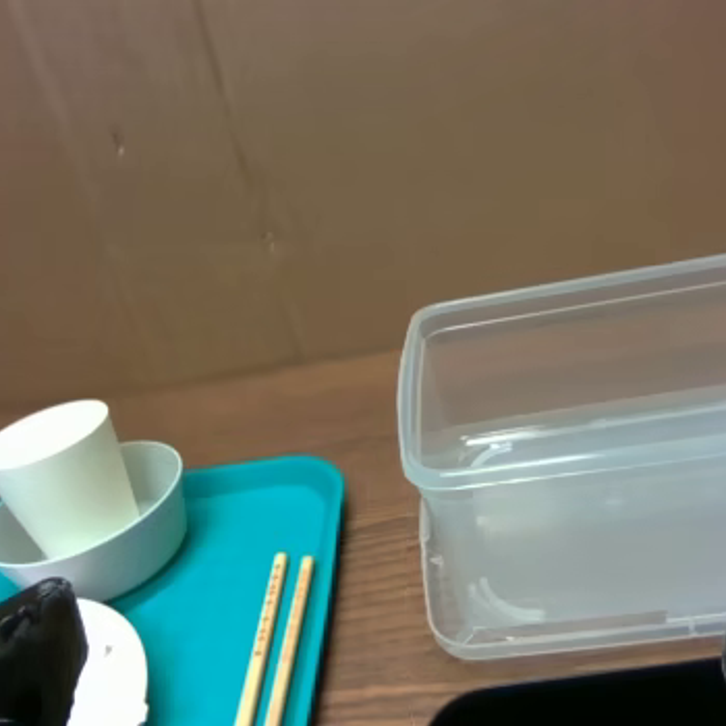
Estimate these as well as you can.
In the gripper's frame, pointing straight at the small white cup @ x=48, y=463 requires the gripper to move down.
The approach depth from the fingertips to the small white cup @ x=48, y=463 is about 24 cm.
